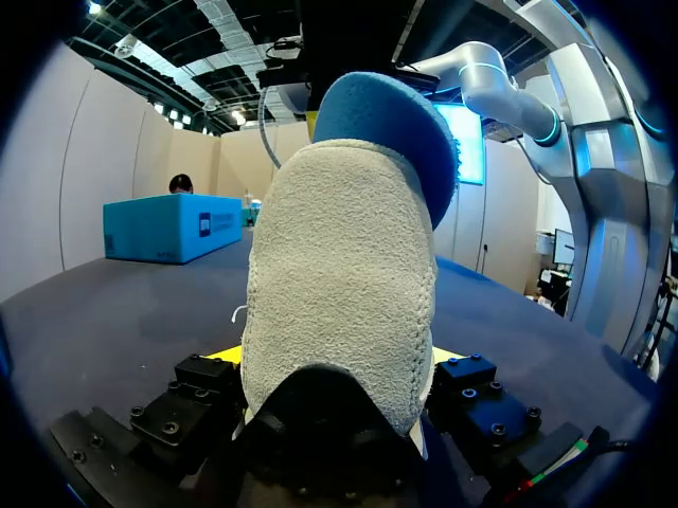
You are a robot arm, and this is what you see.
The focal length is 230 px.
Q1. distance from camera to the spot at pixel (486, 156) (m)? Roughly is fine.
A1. 1.9 m

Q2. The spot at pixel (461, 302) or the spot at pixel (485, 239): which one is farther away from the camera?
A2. The spot at pixel (485, 239)

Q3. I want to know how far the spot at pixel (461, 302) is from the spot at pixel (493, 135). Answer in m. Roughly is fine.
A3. 4.1 m

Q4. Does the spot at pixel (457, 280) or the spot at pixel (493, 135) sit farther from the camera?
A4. The spot at pixel (493, 135)

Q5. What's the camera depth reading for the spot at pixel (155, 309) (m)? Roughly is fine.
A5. 0.2 m

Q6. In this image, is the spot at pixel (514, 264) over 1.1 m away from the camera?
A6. Yes

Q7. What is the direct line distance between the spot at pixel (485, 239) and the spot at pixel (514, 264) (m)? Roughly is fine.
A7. 0.5 m

